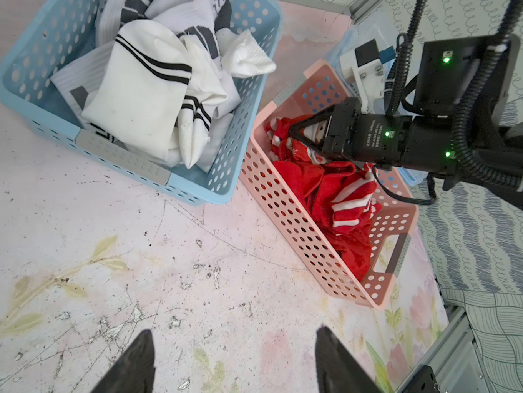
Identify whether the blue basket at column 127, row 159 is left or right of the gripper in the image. left
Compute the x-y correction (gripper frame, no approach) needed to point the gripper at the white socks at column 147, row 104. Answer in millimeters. left: 85 millimeters / up: 49 millimeters
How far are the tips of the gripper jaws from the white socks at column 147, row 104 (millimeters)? 224 millimeters
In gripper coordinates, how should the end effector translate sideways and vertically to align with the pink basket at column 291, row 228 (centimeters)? right: 7.8 centimeters / down: 11.2 centimeters
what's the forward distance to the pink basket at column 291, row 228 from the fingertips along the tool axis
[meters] 0.242 meters
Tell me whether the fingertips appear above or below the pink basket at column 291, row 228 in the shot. below
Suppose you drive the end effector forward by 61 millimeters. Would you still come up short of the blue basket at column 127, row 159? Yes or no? yes
